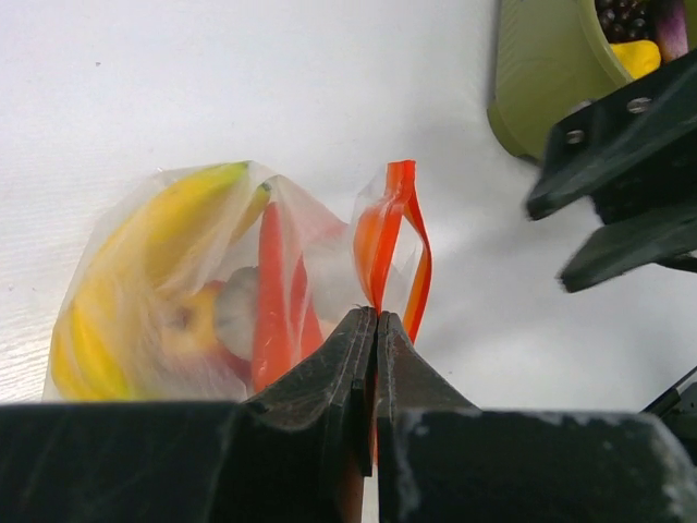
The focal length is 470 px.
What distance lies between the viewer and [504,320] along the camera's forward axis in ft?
1.578

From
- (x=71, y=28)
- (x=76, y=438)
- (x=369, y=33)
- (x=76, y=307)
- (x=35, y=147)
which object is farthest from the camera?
(x=369, y=33)

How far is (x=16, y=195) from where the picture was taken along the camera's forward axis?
33.6 cm

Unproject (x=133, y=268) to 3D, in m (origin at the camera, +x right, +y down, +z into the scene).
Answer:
(-0.146, 0.005, 0.338)

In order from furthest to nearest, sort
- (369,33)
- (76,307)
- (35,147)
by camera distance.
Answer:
(369,33)
(35,147)
(76,307)

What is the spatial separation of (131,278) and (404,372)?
0.289m

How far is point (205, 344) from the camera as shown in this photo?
0.329m

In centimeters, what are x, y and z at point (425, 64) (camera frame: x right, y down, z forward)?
(8.8, -22.3, 53.0)

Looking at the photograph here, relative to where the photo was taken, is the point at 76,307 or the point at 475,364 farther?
the point at 475,364

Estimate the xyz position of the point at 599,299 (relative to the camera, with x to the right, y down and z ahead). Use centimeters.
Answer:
(30.9, 4.6, 55.2)

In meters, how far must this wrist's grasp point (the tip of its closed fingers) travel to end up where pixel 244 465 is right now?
0.111

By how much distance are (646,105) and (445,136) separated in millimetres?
344

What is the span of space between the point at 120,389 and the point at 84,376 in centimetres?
2.3

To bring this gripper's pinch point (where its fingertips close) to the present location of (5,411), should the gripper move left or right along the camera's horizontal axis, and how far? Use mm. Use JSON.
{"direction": "left", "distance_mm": 34}

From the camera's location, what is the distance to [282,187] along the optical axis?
1.358 ft

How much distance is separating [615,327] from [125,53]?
23.02 inches

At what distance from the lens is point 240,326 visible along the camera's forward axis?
33.9 cm

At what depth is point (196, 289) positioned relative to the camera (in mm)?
344

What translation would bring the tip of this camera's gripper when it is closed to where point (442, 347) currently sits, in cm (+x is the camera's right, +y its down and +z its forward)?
(8.0, 6.3, 29.1)

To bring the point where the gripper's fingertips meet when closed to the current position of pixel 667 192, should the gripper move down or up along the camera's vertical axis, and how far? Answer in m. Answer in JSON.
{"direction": "up", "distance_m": 0.050}

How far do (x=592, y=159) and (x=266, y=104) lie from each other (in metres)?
0.326

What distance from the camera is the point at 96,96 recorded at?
375mm

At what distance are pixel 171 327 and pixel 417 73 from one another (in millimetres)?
373

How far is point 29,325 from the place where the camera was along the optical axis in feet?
1.046

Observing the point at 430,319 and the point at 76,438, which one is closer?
the point at 76,438

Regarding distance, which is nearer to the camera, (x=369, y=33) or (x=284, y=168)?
(x=284, y=168)

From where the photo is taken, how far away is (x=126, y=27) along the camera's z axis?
39.9 centimetres
